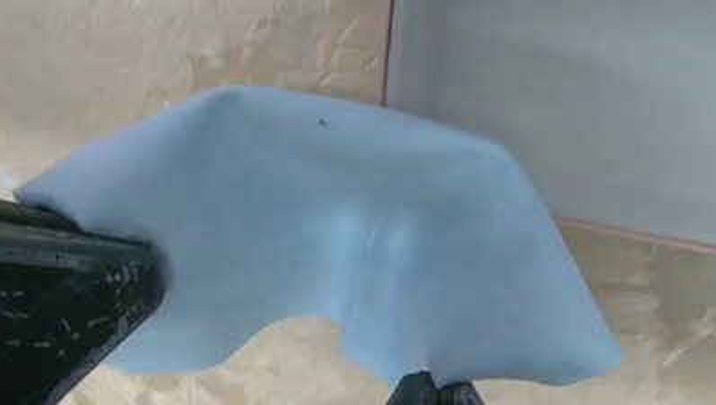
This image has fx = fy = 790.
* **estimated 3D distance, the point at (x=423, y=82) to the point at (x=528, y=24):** 2.7 centimetres
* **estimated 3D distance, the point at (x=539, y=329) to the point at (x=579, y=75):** 6.7 centimetres
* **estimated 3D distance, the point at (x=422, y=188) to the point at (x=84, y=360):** 6.7 centimetres
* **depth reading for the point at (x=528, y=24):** 17.2 centimetres
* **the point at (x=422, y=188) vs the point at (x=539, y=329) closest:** the point at (x=539, y=329)
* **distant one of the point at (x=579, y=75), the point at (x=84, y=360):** the point at (x=579, y=75)
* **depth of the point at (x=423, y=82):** 18.2 centimetres
